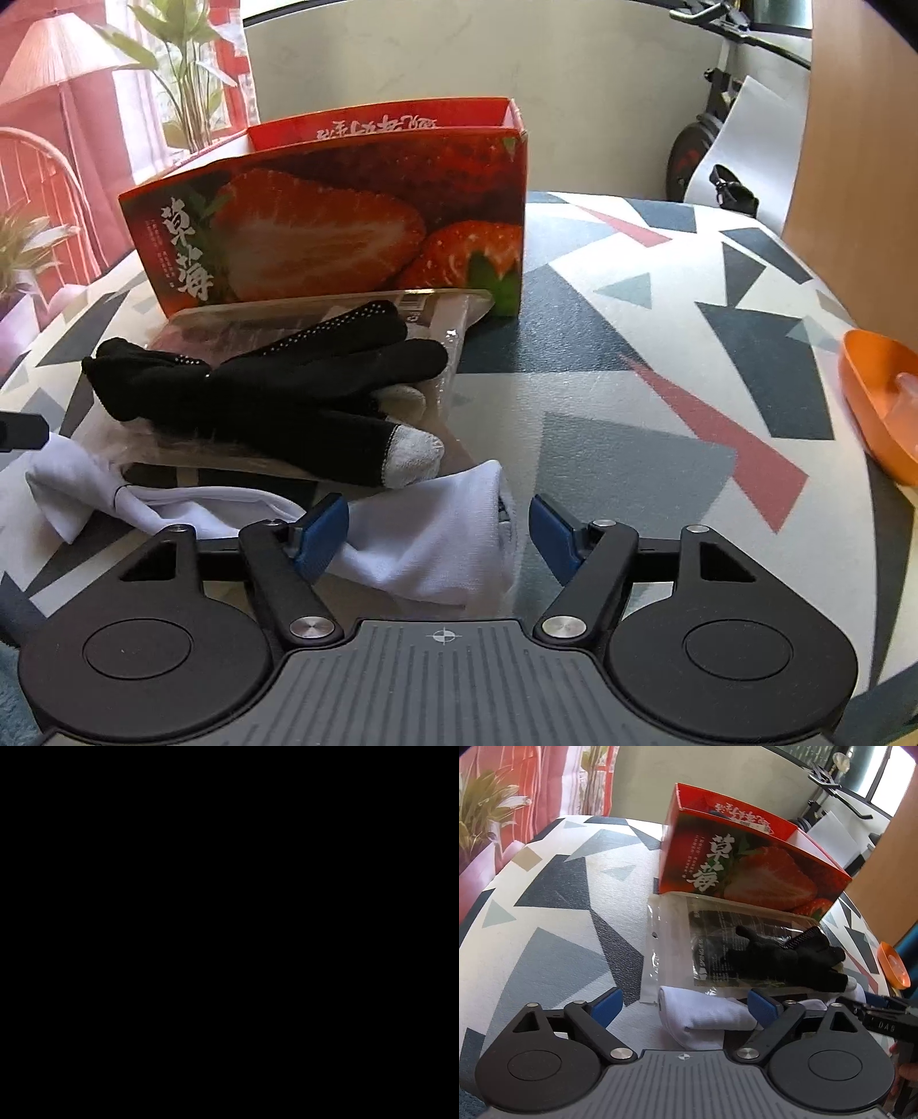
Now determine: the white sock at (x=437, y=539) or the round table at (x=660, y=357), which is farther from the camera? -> round table
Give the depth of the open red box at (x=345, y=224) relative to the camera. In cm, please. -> 24.8
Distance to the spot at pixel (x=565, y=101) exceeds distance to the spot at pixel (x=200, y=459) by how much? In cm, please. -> 106.1
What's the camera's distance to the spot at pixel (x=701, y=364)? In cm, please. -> 23.8
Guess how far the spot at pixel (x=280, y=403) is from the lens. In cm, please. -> 18.1
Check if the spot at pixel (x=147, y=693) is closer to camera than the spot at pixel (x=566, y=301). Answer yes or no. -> yes
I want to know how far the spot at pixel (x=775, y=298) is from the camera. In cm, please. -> 29.7
